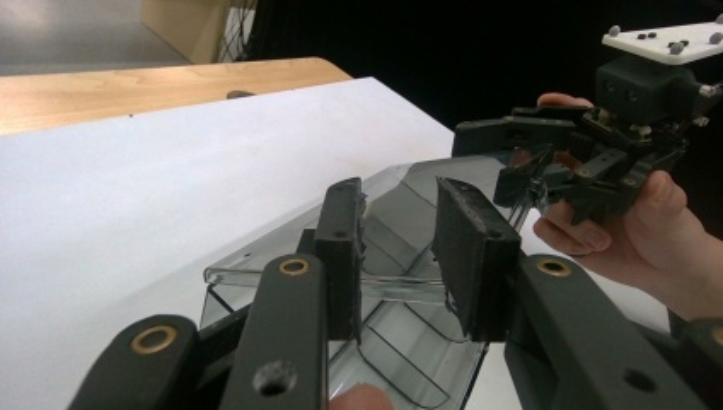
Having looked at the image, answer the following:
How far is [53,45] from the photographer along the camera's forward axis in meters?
1.49

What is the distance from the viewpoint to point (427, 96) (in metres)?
1.09

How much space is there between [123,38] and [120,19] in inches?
8.59

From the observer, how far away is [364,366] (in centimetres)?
21.7

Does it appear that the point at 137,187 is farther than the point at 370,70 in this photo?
No

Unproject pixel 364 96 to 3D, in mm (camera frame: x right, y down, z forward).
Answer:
(4, -154, 525)

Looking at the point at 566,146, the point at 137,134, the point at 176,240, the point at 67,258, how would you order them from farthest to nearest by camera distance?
the point at 137,134, the point at 566,146, the point at 176,240, the point at 67,258

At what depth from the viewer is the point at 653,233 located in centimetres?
24.8

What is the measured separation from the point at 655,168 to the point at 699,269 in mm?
93

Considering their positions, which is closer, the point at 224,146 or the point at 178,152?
the point at 178,152

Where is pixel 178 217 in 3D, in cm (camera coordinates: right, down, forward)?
(-12.1, 0.8, 24.4)

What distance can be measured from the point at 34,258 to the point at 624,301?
0.50m

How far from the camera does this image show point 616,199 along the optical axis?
225 millimetres

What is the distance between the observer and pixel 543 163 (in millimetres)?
228

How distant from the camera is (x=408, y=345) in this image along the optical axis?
0.791ft

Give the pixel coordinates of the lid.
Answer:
[401, 286]

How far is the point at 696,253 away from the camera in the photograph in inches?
9.99

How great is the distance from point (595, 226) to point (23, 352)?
13.27 inches
